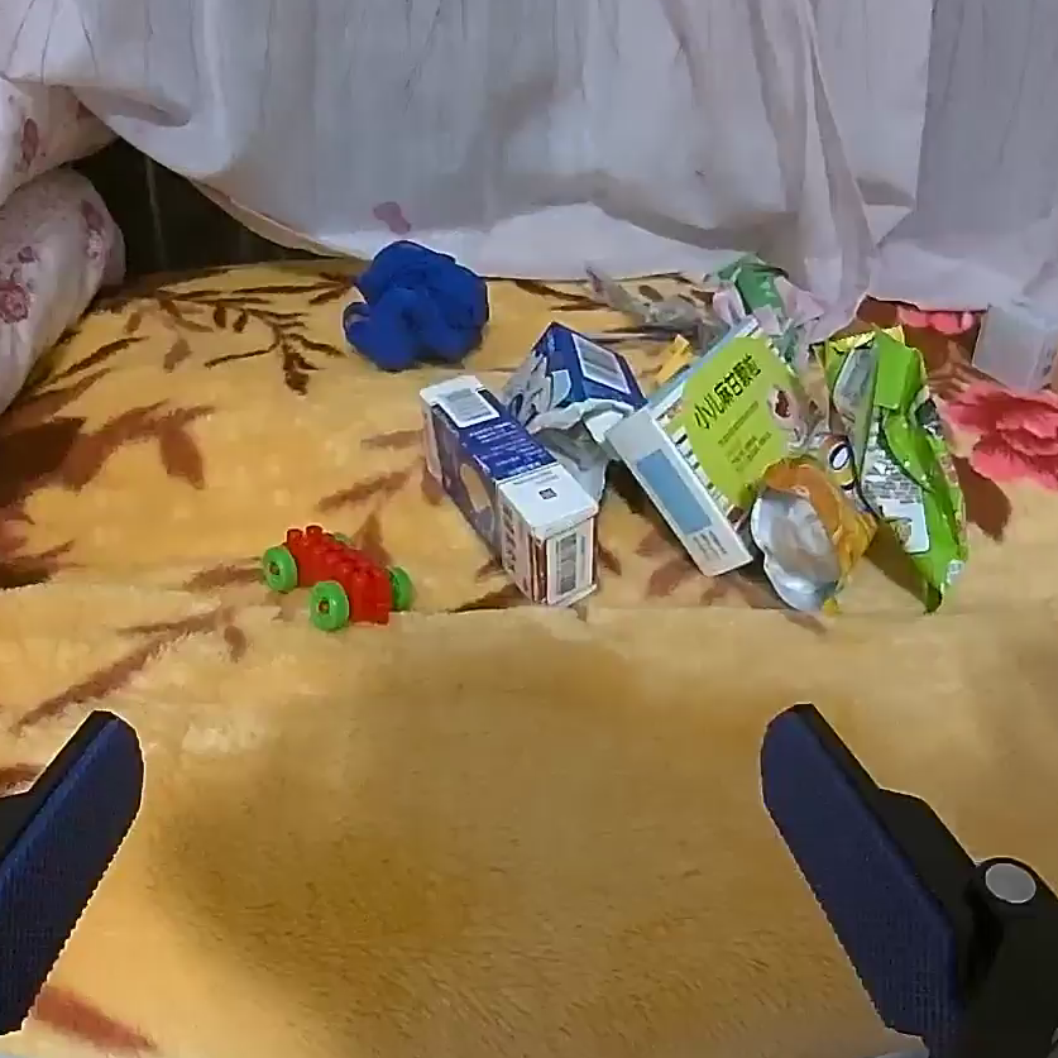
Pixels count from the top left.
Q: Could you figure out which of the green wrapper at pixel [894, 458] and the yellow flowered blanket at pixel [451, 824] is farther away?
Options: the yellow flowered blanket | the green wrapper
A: the green wrapper
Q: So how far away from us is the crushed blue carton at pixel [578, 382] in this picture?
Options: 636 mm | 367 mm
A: 367 mm
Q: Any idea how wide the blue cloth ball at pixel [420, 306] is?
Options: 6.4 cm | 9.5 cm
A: 9.5 cm
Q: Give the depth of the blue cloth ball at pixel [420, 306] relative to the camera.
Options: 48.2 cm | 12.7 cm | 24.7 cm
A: 48.2 cm
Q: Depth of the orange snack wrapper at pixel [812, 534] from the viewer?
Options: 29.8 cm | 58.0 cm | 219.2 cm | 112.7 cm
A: 29.8 cm
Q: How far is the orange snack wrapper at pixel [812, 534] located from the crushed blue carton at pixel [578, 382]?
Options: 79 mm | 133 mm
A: 133 mm
